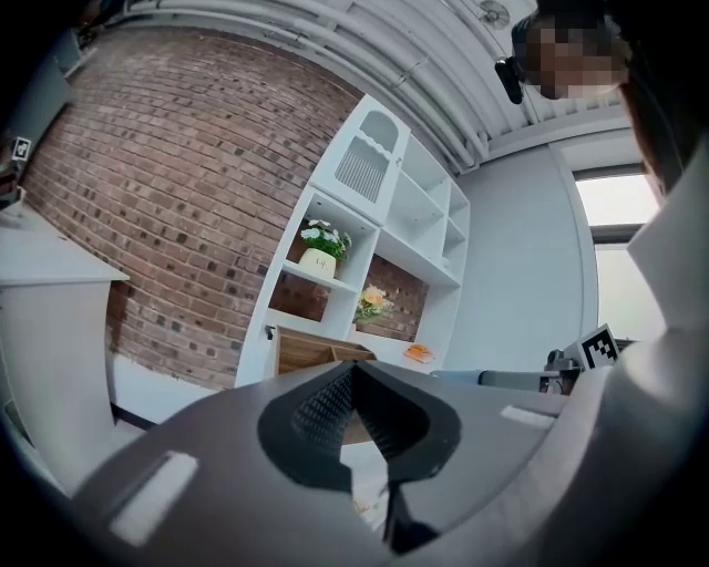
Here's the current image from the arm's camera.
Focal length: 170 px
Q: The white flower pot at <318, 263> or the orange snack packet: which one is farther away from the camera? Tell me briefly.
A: Probably the orange snack packet.
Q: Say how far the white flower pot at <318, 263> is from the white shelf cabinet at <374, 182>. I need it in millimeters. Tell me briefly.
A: Close to 379 mm.
